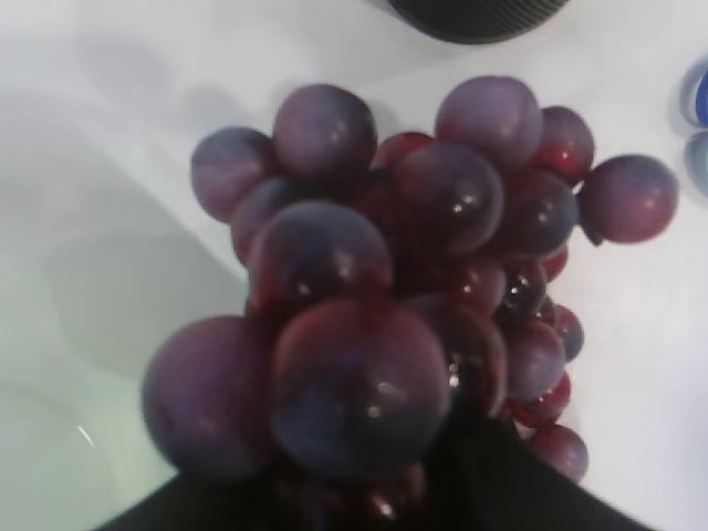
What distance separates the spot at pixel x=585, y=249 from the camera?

197mm

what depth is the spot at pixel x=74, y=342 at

206mm

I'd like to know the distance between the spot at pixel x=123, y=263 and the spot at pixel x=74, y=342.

35mm

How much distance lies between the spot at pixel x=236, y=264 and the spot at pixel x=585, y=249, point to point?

128mm

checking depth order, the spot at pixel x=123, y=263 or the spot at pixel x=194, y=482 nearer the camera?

the spot at pixel x=194, y=482

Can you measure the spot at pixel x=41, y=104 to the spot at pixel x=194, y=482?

183mm

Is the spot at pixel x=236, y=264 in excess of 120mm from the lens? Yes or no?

yes

